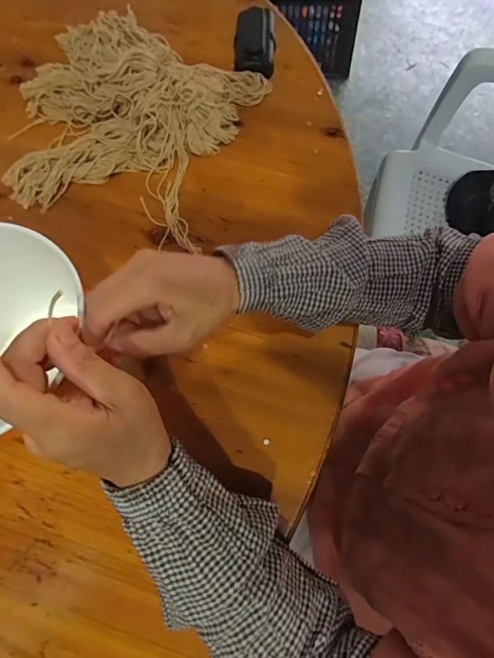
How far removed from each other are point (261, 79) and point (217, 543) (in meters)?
0.522

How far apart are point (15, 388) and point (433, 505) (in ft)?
1.018

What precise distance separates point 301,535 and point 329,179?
44.5 centimetres

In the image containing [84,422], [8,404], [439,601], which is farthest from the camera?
[439,601]

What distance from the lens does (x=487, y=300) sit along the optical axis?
1.009 ft

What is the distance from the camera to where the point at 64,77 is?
1.581ft

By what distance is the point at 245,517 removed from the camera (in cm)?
28.2

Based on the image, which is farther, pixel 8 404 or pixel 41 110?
pixel 41 110

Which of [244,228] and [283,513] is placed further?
[244,228]

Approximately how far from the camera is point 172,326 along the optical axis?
279mm

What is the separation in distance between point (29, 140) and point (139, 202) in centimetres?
17.3

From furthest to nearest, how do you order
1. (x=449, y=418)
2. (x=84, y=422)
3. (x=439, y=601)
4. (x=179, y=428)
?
(x=179, y=428) → (x=449, y=418) → (x=439, y=601) → (x=84, y=422)

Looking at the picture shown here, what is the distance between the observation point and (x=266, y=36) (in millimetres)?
509

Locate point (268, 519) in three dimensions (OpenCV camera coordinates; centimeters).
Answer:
(1.7, 14.6, 30.0)

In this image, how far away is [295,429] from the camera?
37.3 centimetres

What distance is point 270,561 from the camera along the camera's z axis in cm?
29.2

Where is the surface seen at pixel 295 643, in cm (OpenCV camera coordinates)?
(3.4, 21.9, 27.1)

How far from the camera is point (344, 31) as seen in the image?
4.483 feet

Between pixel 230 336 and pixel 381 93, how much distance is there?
1.479 metres

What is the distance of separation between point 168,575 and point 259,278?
0.216 meters

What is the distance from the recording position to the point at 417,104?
1457 mm

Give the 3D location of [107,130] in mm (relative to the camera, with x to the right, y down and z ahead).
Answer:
(-161, -231, 467)

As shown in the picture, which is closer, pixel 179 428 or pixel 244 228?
pixel 179 428
